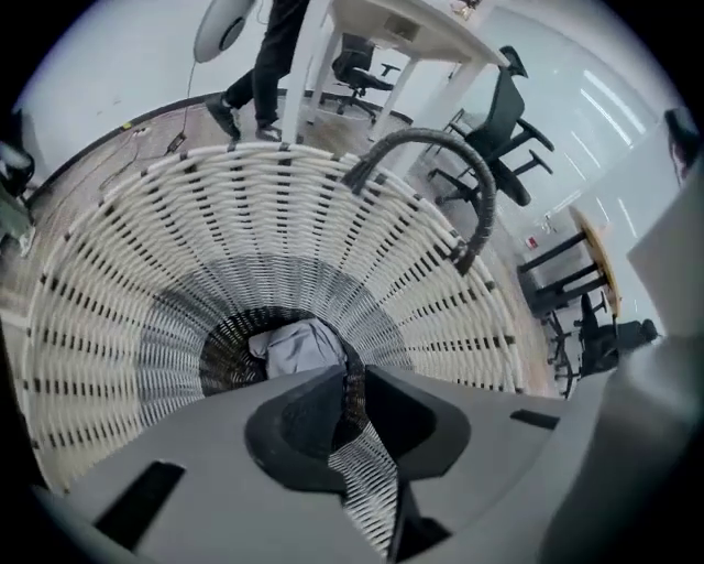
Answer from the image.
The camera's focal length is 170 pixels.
Of the surface at (x=493, y=237) and the surface at (x=375, y=133), the one sitting further away is the surface at (x=493, y=237).
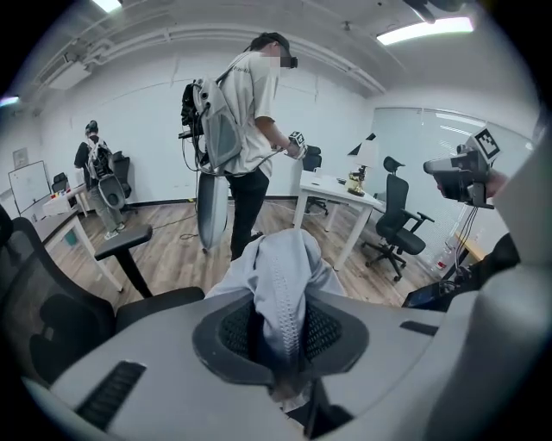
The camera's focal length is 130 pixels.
Of the surface at (x=310, y=205) and the surface at (x=348, y=289), the one sitting further away is the surface at (x=310, y=205).
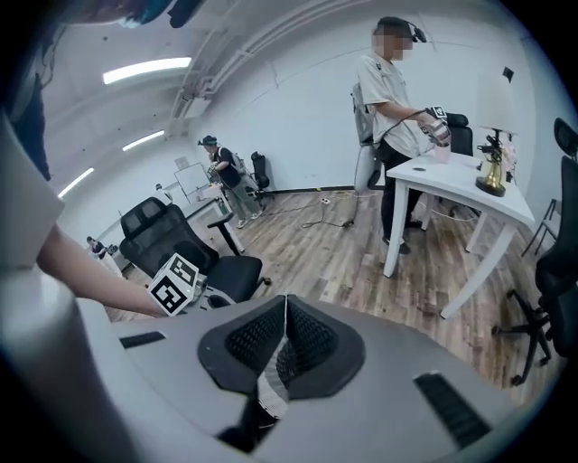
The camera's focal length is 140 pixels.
Of the surface at (x=203, y=182) and the surface at (x=375, y=218), the one sitting further away is the surface at (x=203, y=182).
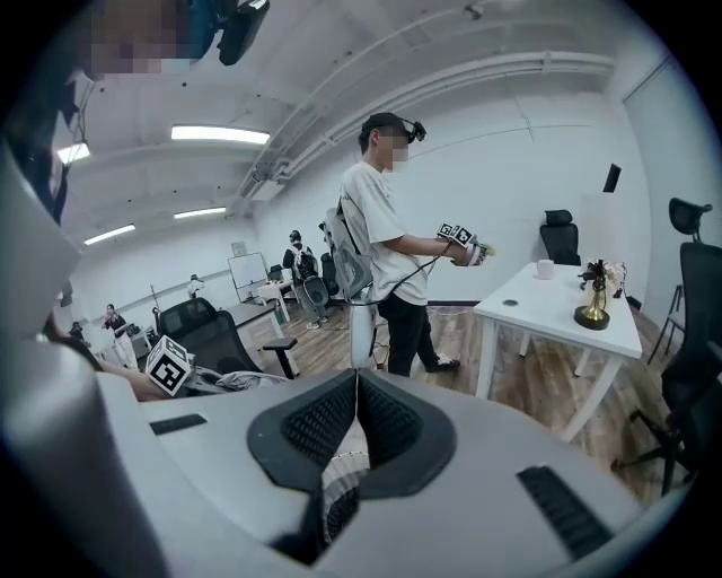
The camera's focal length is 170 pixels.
Of the surface at (x=300, y=138) and the surface at (x=218, y=206), the one sitting further away is the surface at (x=218, y=206).
